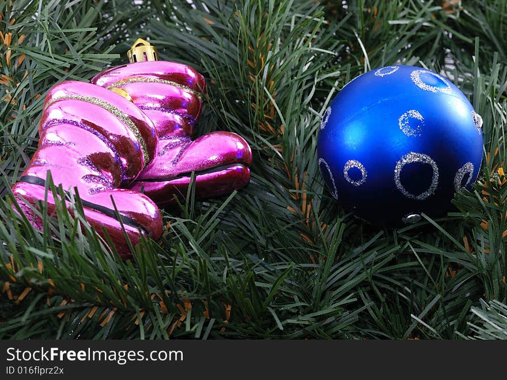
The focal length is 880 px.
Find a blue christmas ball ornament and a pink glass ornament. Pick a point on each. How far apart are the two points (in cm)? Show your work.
Blue christmas ball ornament: pixel (399, 145), depth ≈ 31.1 cm
Pink glass ornament: pixel (94, 161), depth ≈ 30.4 cm
Difference in the image plane ≈ 10.7 cm
Depth difference = 31.1 - 30.4 = 0.7 cm
Distance = √(difference in the image plane² + depth difference²) = √(10.7² + 0.7²) = 10.7 cm
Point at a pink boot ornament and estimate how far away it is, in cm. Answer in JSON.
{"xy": [130, 147], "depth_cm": 31.0}
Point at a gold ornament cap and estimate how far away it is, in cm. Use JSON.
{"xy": [142, 52], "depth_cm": 35.0}
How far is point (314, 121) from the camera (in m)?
0.352
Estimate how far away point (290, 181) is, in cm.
33.5
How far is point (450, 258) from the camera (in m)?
0.306
